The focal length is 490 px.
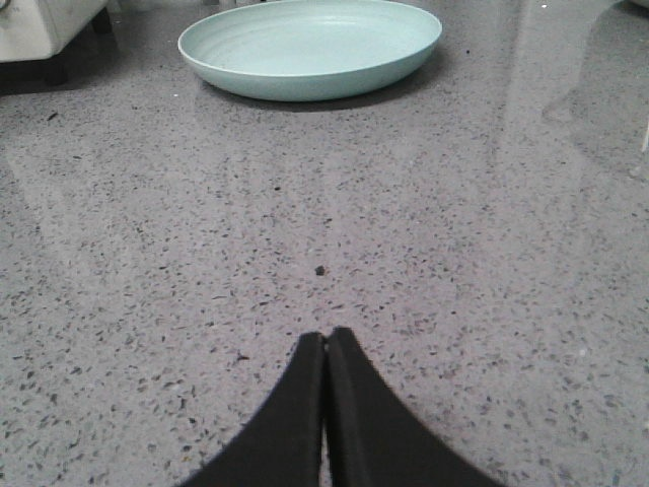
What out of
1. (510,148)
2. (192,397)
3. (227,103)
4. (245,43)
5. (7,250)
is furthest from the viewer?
(245,43)

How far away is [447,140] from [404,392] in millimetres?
175

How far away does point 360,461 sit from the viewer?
65 mm

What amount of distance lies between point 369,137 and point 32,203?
0.608 feet

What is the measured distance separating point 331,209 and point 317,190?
0.02 meters

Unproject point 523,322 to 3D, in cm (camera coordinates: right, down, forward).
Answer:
(6.9, 3.2, 17.8)

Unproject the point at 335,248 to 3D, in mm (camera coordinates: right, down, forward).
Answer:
(3, 7, 215)

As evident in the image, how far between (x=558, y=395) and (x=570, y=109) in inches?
8.70

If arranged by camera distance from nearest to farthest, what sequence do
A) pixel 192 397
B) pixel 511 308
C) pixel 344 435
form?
pixel 344 435 < pixel 192 397 < pixel 511 308

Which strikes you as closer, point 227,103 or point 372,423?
point 372,423

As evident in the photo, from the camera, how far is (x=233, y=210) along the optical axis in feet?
0.79

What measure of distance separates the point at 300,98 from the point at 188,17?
30.3cm

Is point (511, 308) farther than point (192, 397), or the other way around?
point (511, 308)

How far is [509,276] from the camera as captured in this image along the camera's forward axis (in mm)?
196

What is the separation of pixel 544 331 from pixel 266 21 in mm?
396

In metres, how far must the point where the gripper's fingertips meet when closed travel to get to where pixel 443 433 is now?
0.05

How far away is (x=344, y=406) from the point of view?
82 mm

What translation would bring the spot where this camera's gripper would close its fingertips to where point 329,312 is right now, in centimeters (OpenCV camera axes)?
(0.0, -0.2, 6.7)

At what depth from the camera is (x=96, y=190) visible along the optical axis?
263mm

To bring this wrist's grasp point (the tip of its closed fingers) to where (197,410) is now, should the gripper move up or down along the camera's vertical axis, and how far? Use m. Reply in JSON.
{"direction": "down", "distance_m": 0.023}

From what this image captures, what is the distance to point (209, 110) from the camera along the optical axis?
342mm

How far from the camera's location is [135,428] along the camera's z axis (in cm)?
15.1

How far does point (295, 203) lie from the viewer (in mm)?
244

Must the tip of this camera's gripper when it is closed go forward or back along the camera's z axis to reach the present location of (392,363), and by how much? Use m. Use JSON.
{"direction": "forward", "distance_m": 0.048}

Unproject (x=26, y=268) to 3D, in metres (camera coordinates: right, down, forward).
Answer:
(-0.128, 0.015, 0.213)

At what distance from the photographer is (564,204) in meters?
0.23

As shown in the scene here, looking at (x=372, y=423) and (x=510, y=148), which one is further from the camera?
(x=510, y=148)
